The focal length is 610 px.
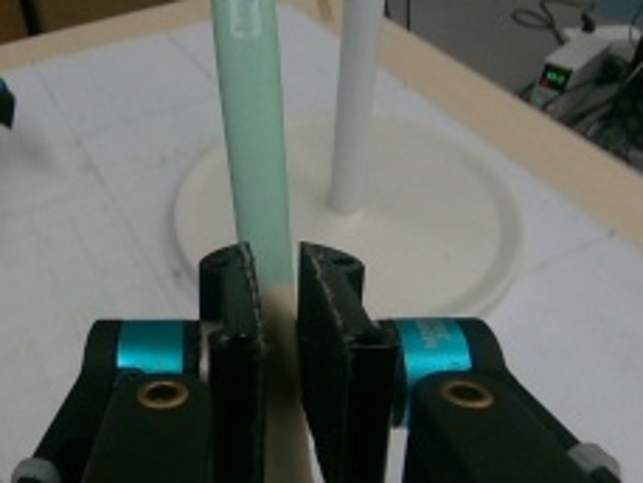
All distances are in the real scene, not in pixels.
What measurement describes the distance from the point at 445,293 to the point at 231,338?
0.886 ft

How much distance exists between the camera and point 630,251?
0.388 m

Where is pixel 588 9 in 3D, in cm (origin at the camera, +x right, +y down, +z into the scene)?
(86.0, -76.1, 223.8)

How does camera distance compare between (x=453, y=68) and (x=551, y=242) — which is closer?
(x=551, y=242)

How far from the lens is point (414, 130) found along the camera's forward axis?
45.2 cm

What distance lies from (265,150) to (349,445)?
0.062 meters

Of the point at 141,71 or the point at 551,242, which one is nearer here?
the point at 551,242

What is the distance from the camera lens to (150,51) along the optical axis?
21.50 inches

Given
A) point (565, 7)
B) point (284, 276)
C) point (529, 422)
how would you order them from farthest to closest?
point (565, 7)
point (284, 276)
point (529, 422)

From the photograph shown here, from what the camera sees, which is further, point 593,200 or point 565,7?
point 565,7

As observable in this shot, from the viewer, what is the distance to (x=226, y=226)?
36.3 centimetres

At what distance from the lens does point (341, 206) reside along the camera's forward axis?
0.375 metres

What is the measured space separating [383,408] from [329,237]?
0.284 meters

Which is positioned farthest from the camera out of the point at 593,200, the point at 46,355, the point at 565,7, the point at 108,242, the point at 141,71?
the point at 565,7

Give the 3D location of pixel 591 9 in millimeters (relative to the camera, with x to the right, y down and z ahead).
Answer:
(869, -760, 2239)

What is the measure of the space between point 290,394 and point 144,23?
0.603 metres

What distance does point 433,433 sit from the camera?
0.218 ft

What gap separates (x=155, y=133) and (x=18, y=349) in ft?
0.686

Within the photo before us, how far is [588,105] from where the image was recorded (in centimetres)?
171.4

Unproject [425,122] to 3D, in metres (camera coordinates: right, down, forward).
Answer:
(0.074, -0.088, 0.478)

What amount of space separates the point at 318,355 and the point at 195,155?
1.187ft

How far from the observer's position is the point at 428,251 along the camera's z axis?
0.358 m

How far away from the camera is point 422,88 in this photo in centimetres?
53.1
